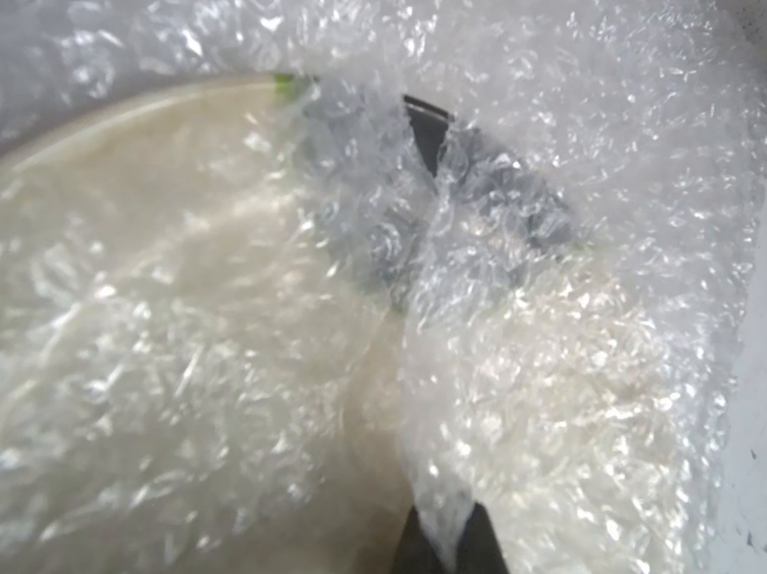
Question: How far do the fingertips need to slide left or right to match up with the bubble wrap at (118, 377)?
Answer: 5.0 cm to the left.

